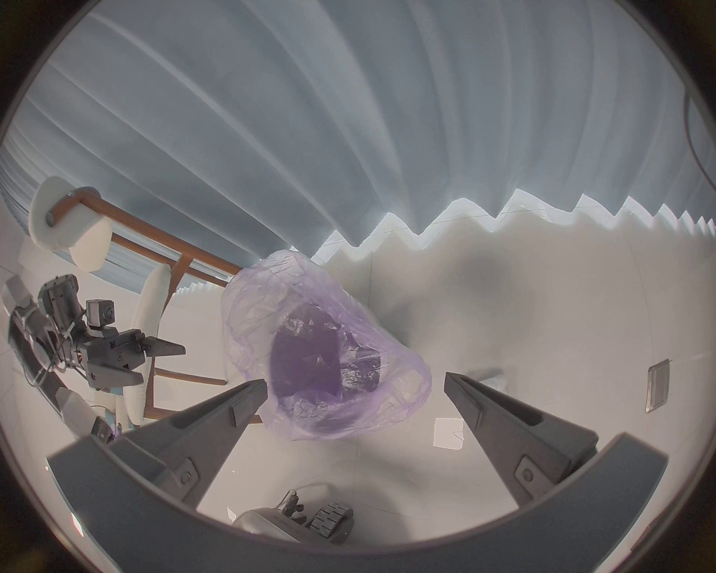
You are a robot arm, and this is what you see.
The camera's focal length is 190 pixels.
### How far back from the lens is the point at 454,220?
(A) 0.24 m (B) 0.53 m
B

### Can you estimate how far the point at 510,151 is from the point at 201,296?
(A) 2.52 m (B) 1.71 m
B

### Assess if the point at 510,151 is at a larger distance from the camera than the point at 351,155.
(A) No (B) Yes
A

### What is the depth value of the point at 437,417?
(A) 0.78 m (B) 0.37 m
B

### which is nearer, the point at 201,296 or the point at 454,394
(A) the point at 454,394 (B) the point at 201,296
A

### the depth at the point at 267,233?
(A) 0.44 m (B) 0.29 m (C) 0.69 m
C

### how far apart the point at 454,220 and the point at 454,394
(A) 0.32 m (B) 0.57 m (C) 0.18 m (D) 1.01 m
B

